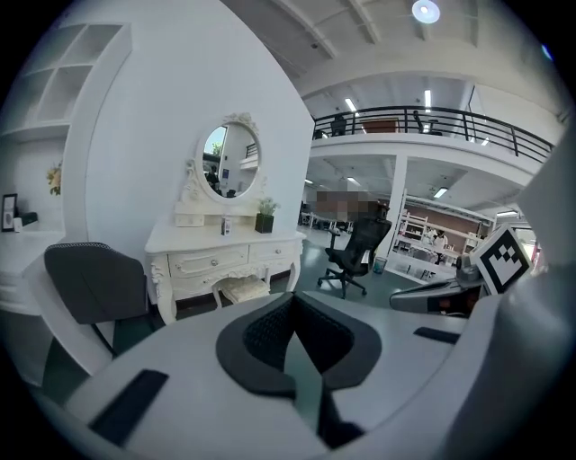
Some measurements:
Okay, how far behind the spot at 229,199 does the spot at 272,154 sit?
16.0 cm
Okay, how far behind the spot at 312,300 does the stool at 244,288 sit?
71.1 cm
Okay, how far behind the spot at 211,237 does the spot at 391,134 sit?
130.6 cm
